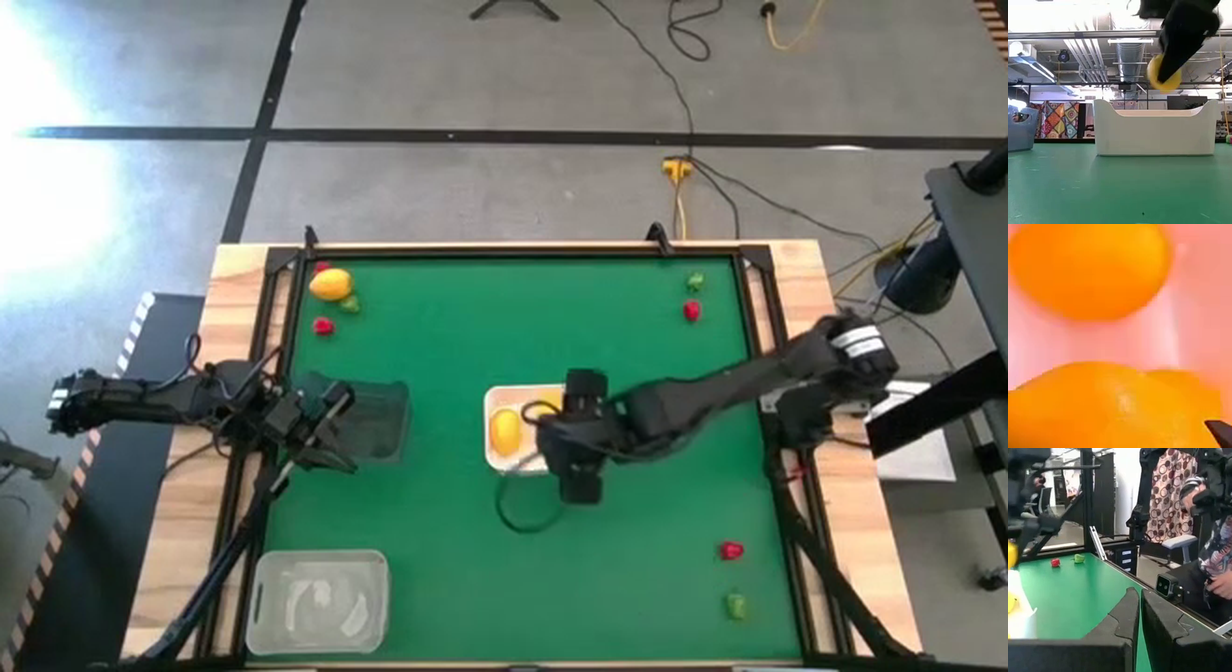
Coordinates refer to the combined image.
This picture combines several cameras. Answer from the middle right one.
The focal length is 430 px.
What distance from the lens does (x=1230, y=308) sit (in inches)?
8.08

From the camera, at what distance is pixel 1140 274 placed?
0.651 feet

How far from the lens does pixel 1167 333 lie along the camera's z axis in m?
0.243

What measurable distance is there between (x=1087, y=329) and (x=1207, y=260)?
0.228 feet

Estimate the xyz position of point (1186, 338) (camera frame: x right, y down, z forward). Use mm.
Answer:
(35, 2, 234)

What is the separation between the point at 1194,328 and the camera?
0.229 meters

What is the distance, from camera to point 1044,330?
0.729 feet

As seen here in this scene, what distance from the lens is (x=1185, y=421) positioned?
8.4 centimetres

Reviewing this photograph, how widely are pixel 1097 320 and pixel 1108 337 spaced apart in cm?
1.8

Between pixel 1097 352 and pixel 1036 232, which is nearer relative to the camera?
pixel 1036 232

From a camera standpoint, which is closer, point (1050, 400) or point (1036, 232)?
point (1050, 400)

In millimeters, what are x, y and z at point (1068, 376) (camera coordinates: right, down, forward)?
(-11, 8, 86)

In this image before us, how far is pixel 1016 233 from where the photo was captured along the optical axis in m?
0.210

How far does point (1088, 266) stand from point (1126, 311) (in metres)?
0.032

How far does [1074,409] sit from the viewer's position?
7.9 cm

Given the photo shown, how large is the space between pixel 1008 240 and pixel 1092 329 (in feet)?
0.206

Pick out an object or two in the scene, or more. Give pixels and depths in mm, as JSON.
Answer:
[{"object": "orange round", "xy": [1087, 256], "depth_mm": 191}]

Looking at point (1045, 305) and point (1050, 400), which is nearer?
point (1050, 400)
